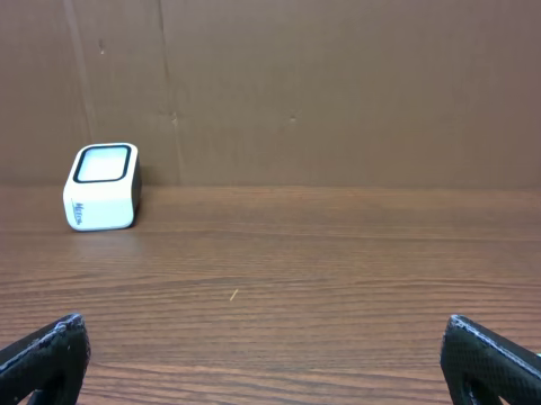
Depth of the surface at <396, 250> minus depth of the surface at <299, 385>?
Options: 344 mm | 173 mm
Answer: 173 mm
camera to the brown cardboard wall at <356, 90> distance pls
Options: 1107 mm | 4199 mm | 2156 mm | 568 mm
Answer: 568 mm
Estimate the extra distance from the camera to the surface at <468, 167> compared with the surface at <74, 326>.
Options: 331 mm | 209 mm | 828 mm | 523 mm
Answer: 523 mm
Looking at this photo, is the surface at <281, 224> or the surface at <132, 345> farther from where the picture was taken?
Options: the surface at <281, 224> | the surface at <132, 345>
Answer: the surface at <281, 224>
Need depth of the surface at <375, 81> from the camera.
Options: 2701 mm | 562 mm | 948 mm | 1600 mm
Answer: 562 mm
